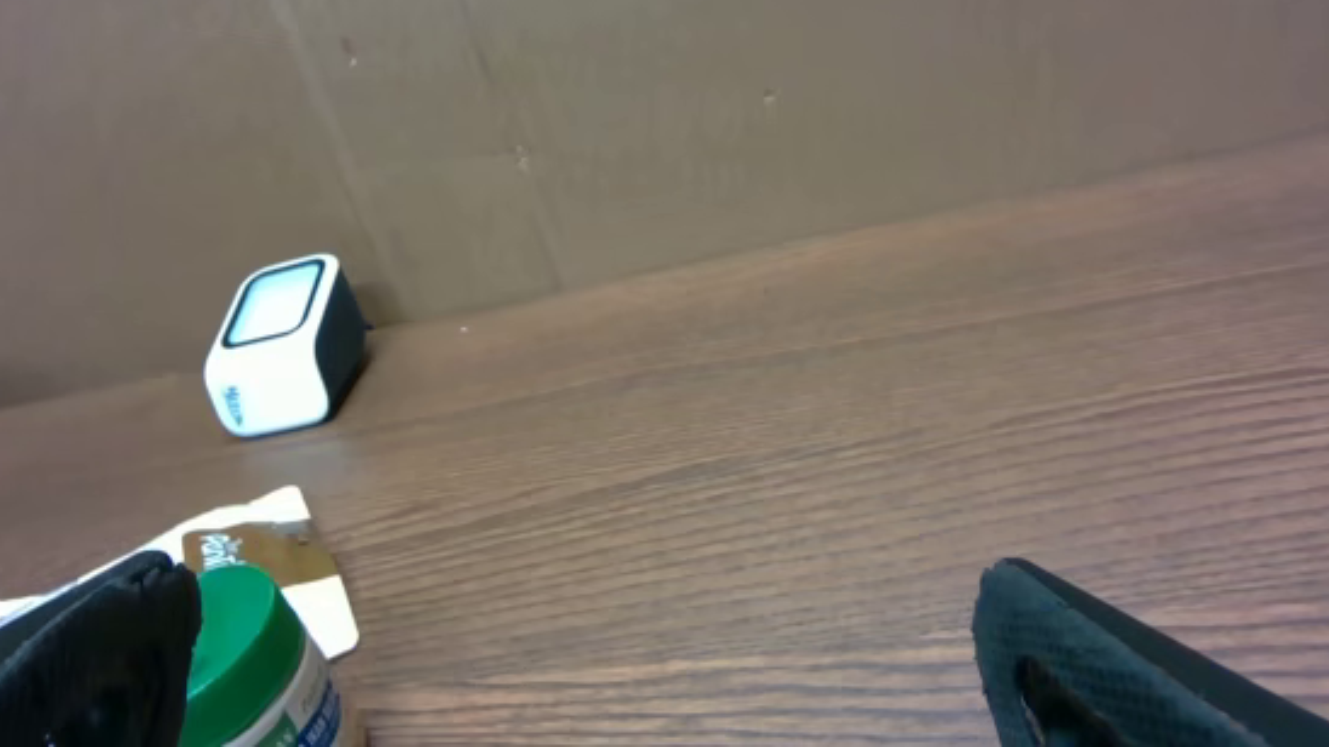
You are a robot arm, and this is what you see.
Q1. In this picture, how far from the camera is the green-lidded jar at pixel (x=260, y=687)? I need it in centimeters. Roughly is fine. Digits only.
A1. 25

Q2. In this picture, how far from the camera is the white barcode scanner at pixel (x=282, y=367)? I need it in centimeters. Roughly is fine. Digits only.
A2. 55

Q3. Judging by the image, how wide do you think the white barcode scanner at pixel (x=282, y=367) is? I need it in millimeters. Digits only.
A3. 122

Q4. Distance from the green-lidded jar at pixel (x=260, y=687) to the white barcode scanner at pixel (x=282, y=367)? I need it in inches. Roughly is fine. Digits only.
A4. 13

